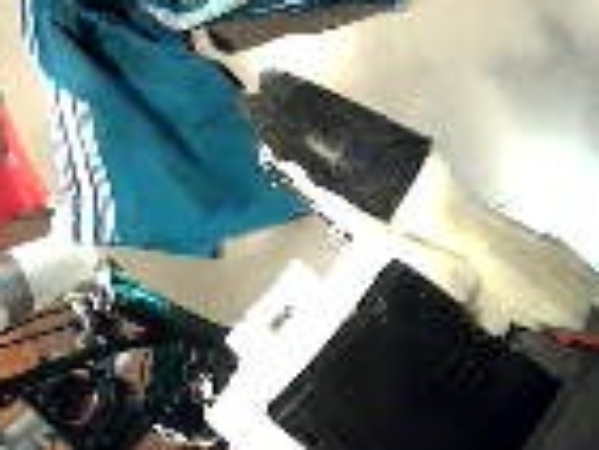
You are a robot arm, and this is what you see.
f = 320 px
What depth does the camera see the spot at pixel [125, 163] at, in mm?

270 millimetres

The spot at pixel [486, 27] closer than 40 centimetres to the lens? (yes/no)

yes

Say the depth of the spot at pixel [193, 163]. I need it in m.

0.230 metres

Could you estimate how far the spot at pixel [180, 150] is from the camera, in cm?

22.6 centimetres

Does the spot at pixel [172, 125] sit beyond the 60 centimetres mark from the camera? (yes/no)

no

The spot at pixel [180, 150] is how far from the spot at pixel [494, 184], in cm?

21.9 centimetres

